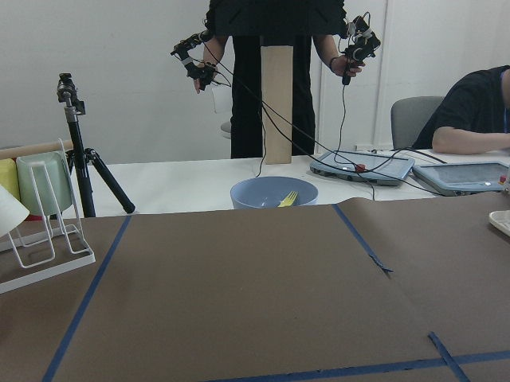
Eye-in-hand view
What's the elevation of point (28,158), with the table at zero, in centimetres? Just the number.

15.7

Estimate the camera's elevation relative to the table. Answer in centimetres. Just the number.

30.4

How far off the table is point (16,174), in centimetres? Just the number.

13.6

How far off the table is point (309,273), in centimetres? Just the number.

0.0

